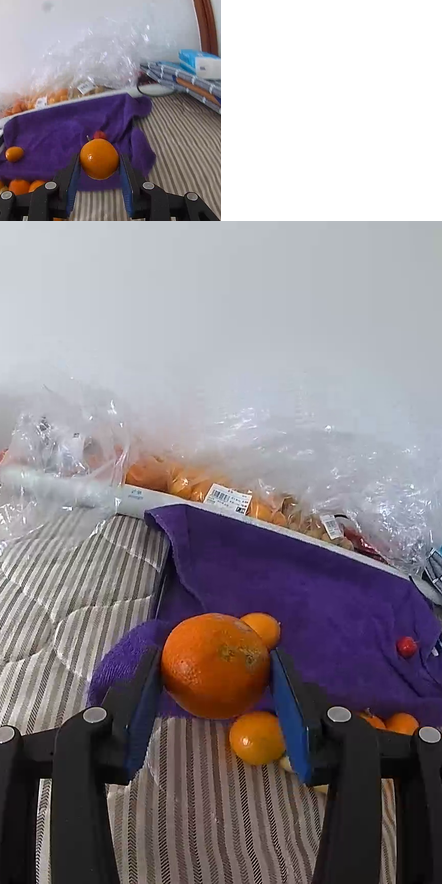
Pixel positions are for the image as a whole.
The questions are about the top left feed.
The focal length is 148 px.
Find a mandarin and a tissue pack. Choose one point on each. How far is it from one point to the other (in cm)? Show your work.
Mandarin: pixel (99, 158), depth ~ 10.7 cm
Tissue pack: pixel (201, 64), depth ~ 27.7 cm
Gap in the image plane ~ 29.7 cm
Depth gap = 27.7 - 10.7 = 17.0 cm
Total distance = sqrt(gap in the image plane**2 + depth gap**2) = sqrt(29.7**2 + 17.0**2) = 34.2 cm
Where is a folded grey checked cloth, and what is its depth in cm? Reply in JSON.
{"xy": [216, 93], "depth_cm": 20.7}
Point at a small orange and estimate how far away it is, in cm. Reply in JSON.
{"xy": [14, 153], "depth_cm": 26.4}
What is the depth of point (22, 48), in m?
0.45
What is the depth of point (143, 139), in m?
0.20
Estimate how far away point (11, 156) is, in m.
0.26
